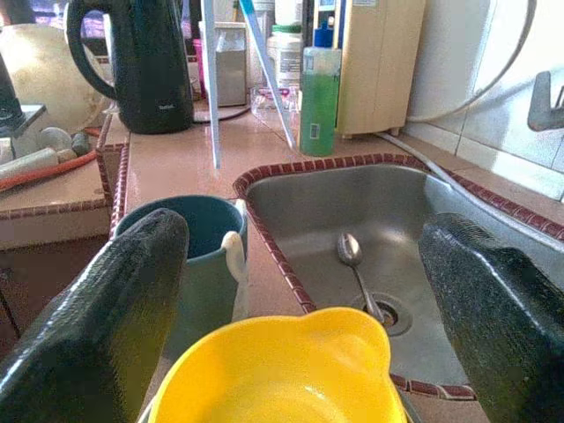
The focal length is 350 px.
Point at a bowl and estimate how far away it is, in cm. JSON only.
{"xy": [283, 369], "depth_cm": 19.1}
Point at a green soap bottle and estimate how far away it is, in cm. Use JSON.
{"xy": [319, 87], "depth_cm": 55.3}
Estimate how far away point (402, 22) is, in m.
0.595
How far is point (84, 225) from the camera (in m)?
0.664
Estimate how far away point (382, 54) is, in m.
0.604
